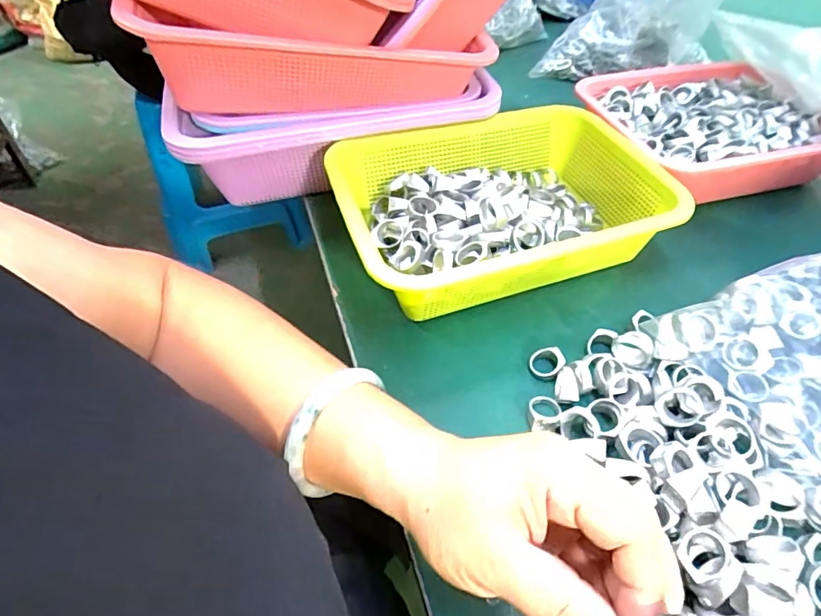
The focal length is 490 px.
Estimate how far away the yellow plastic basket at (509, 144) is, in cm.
42.5
